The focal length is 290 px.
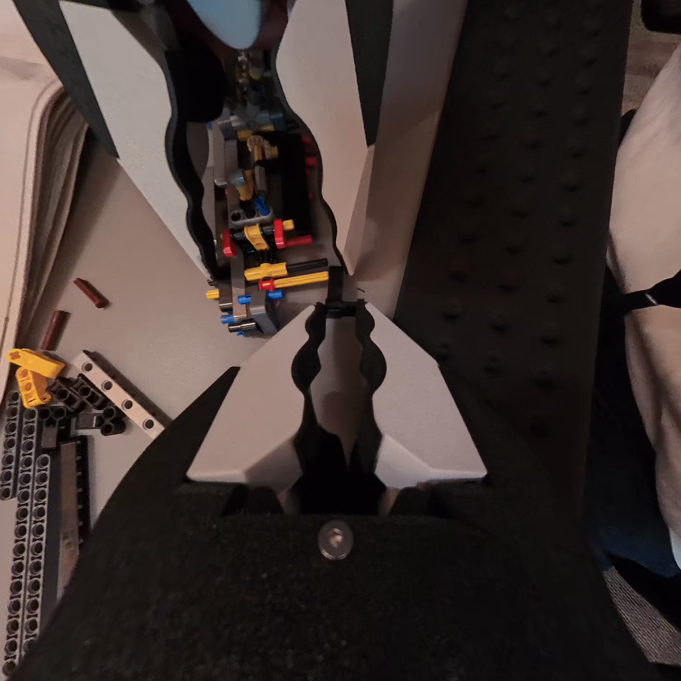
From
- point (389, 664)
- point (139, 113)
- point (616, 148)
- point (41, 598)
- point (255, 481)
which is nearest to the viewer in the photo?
point (389, 664)

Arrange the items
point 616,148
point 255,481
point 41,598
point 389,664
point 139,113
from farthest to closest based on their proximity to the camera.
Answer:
1. point 616,148
2. point 41,598
3. point 139,113
4. point 255,481
5. point 389,664

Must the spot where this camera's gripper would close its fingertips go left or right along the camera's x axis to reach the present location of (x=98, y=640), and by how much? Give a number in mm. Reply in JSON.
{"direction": "left", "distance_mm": 33}

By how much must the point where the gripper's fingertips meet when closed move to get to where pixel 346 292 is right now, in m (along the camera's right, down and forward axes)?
(0.004, -0.014, 0.015)

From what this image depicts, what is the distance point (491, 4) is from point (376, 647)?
30.4cm

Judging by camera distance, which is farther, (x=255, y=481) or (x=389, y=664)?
(x=255, y=481)

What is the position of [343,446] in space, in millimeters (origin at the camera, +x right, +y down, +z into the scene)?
(2, 56, 152)

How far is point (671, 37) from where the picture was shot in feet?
3.368

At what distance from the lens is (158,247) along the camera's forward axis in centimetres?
17.7

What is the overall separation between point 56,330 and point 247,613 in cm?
20.0

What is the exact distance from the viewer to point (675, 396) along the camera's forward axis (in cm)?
16.2

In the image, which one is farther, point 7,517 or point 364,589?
point 7,517

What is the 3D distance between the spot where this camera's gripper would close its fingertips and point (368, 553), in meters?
0.116

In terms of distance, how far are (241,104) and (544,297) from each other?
0.190 meters

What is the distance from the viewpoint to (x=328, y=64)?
0.295 feet

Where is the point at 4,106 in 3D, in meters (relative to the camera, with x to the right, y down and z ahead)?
(-0.197, -0.138, 0.168)

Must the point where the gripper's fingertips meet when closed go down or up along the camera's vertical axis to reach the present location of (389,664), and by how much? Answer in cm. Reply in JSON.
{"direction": "down", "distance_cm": 5.7}

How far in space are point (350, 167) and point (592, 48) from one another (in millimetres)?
190

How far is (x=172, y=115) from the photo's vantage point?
100 mm

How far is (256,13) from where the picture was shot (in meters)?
0.092

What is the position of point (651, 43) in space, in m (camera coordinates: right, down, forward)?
(1.122, -1.072, 1.030)

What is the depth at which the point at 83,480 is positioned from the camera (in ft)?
0.491

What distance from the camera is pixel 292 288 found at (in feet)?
0.557

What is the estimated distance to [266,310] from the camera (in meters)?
0.146

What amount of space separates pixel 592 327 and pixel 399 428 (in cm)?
12.9

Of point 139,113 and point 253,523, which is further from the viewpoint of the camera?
point 139,113

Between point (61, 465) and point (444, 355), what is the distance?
0.671 feet
